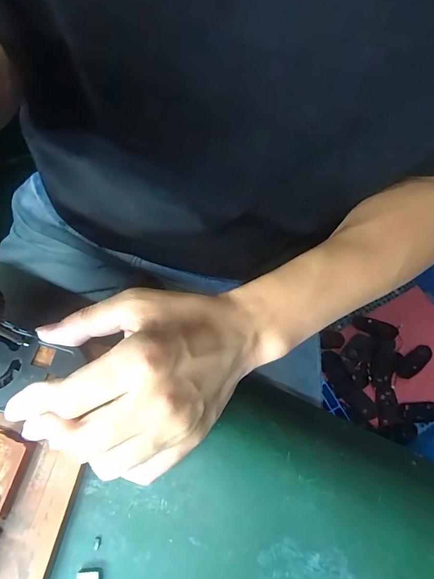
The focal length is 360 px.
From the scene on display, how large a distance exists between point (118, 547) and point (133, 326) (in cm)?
12.3

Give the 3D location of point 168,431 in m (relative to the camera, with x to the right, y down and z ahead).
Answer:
(-0.025, 0.072, 0.179)

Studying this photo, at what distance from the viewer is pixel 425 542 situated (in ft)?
0.660

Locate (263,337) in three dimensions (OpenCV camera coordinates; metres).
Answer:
(0.028, 0.030, 0.224)

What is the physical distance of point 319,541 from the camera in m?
0.197

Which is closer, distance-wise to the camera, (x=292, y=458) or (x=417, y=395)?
(x=292, y=458)

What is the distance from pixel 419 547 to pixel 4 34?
0.404 meters

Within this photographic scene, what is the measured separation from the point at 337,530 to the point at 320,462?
0.116 ft

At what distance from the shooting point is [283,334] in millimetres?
230

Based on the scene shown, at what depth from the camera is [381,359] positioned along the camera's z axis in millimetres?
966

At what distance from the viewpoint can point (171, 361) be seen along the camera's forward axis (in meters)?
0.179

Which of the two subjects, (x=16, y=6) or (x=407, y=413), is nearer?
(x=16, y=6)

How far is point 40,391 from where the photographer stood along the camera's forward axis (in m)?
0.179

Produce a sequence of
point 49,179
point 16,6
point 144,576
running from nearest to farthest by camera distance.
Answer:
point 144,576 → point 16,6 → point 49,179

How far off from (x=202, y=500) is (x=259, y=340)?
9.8 centimetres

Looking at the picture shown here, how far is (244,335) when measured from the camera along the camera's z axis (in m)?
0.216

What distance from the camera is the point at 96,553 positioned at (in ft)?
0.625

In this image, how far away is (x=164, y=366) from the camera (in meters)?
0.175

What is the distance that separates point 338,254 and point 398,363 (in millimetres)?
848

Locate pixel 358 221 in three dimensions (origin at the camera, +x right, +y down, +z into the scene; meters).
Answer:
(0.103, -0.050, 0.272)

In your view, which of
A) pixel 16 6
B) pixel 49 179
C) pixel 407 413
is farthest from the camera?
pixel 407 413

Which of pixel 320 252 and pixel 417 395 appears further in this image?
pixel 417 395

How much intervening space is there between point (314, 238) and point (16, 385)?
0.904ft
